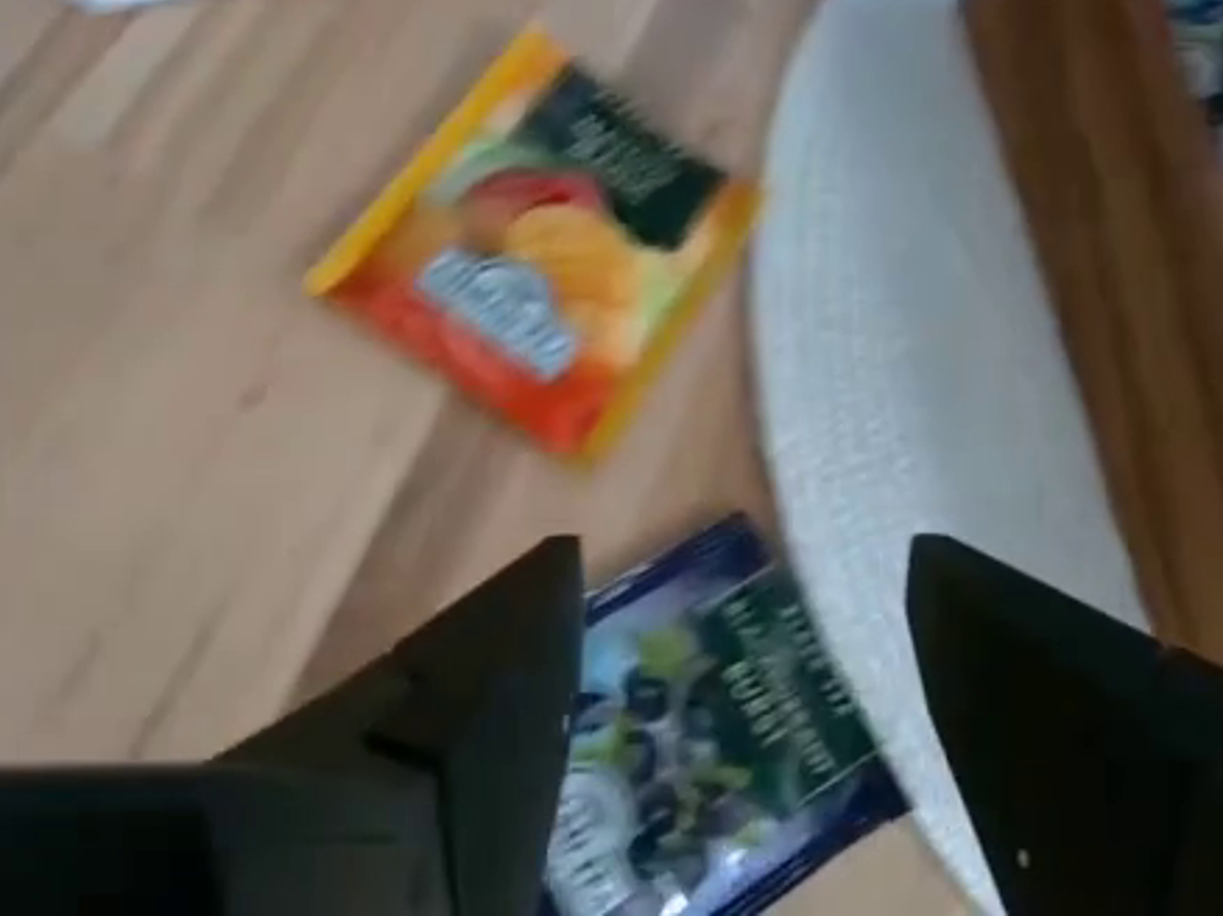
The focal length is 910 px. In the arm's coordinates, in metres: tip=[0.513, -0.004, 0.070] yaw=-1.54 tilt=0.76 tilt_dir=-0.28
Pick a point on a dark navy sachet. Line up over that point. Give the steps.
Dark navy sachet: pixel (702, 733)
Going straight down, the gripper lands at: (626, 639)
Gap right in the picture ~ 0.015 m
Gap up in the picture ~ -0.016 m
Picture right, in the arm's axes = (cos(yaw), sin(yaw)) = (cos(-1.54), sin(-1.54)) = (0.031, -1.000)
Picture up, in the arm's axes = (-sin(yaw), cos(yaw)) = (1.000, 0.031)
Move = gap right * picture right + gap up * picture up = 0.015 * (0.031, -1.000) + (-0.016) * (1.000, 0.031) = (-0.016, -0.015) m
New position = tip + move = (0.513, -0.004) + (-0.016, -0.015) = (0.497, -0.019) m
Length of the move = sqrt((-0.016)**2 + (-0.015)**2) = 0.022 m
Lined up to begin with (within 0.02 m)? 0.022 >= 0.02, so no
